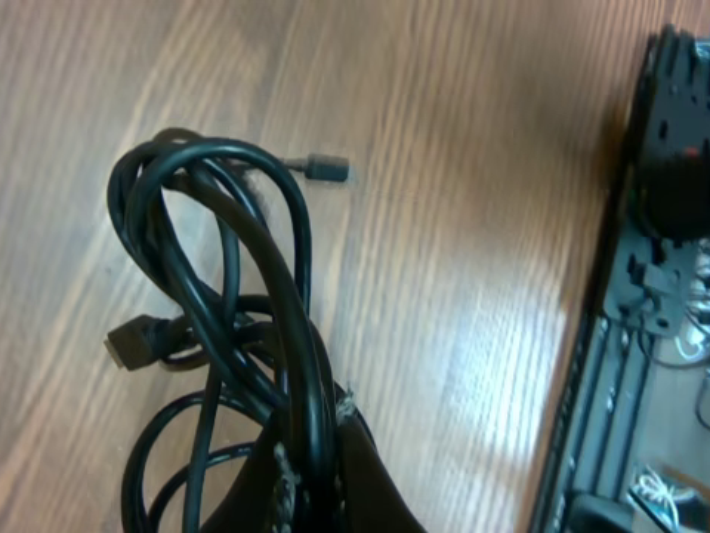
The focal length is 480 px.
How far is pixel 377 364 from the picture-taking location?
352 millimetres

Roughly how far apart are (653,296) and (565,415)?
0.366ft

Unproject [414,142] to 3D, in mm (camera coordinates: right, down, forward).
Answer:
(45, -94, 370)

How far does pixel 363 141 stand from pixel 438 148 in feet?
0.20

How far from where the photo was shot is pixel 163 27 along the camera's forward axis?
1.088ft

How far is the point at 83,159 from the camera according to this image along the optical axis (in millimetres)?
313

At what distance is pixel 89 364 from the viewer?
305 millimetres

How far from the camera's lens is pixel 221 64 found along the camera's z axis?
339 millimetres

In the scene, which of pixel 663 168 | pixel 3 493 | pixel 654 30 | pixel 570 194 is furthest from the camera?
pixel 654 30

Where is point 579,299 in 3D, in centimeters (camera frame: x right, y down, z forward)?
(17.9, 2.7, 39.5)

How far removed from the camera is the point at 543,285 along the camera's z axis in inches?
15.30

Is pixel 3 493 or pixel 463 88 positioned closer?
pixel 3 493

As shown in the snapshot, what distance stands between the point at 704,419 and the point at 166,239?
1733 millimetres

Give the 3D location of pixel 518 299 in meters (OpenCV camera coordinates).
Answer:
(0.127, 0.026, 0.383)

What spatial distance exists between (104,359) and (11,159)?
146 millimetres

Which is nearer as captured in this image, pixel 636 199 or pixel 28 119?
pixel 28 119

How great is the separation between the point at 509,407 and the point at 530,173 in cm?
18.4

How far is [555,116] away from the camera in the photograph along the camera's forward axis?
1.316 ft

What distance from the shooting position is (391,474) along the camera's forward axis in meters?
0.35

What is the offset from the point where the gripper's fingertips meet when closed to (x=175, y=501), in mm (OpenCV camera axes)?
(-112, 122, 215)

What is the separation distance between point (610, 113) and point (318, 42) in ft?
0.82

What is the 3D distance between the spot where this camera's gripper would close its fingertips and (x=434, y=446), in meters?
0.29

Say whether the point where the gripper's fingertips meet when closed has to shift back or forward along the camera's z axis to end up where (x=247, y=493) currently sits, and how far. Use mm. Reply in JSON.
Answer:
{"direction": "back", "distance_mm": 33}

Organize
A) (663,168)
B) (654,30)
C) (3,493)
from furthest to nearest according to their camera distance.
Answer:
(654,30) > (663,168) > (3,493)

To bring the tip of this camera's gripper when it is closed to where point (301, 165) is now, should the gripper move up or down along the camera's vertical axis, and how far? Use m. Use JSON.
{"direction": "up", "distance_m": 0.107}

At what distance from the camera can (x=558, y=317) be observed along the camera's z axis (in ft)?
1.28
